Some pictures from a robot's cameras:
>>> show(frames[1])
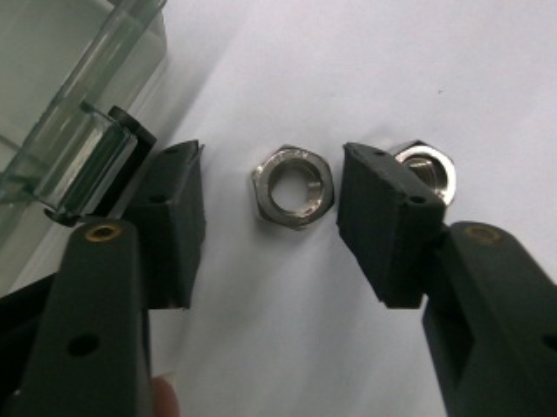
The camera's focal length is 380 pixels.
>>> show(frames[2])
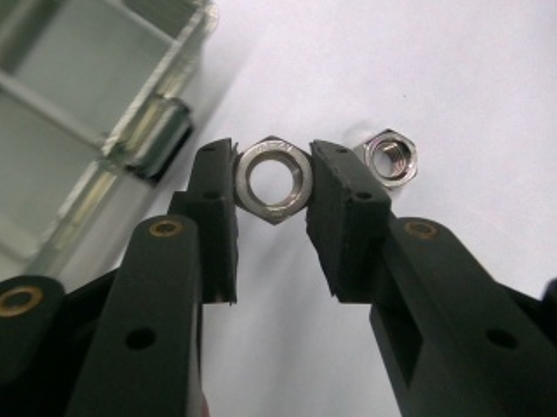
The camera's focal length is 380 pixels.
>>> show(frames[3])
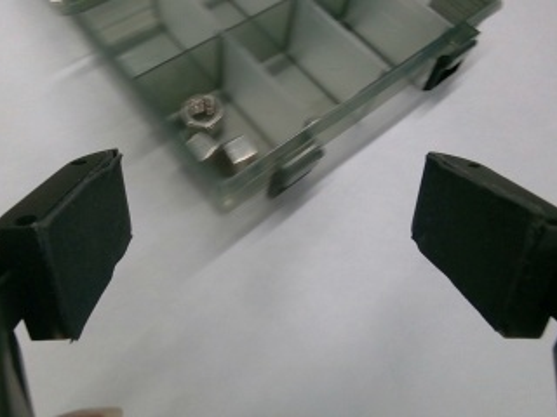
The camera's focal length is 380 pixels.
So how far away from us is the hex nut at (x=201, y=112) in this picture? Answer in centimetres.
20 centimeters
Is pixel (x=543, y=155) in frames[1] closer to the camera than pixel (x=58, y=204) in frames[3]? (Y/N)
N
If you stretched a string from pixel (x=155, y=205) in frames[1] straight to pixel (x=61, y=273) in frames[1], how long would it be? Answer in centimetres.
2 centimeters
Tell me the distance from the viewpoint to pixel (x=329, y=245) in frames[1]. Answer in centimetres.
11 centimeters
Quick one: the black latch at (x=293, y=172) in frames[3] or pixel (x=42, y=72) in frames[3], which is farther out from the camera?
Pixel (x=42, y=72) in frames[3]
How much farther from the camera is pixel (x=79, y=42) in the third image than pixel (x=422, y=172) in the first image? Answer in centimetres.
10 centimeters
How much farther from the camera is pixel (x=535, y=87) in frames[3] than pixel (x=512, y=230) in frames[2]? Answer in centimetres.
8 centimeters
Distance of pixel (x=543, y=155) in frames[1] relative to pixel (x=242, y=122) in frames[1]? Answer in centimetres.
10 centimeters
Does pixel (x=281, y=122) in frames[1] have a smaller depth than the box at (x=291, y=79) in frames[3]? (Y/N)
Y
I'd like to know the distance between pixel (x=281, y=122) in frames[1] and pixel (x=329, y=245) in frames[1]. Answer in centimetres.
4 centimeters
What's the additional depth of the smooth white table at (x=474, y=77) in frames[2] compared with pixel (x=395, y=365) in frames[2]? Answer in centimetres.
9 centimeters
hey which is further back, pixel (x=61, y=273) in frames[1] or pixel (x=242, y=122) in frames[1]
Pixel (x=242, y=122) in frames[1]
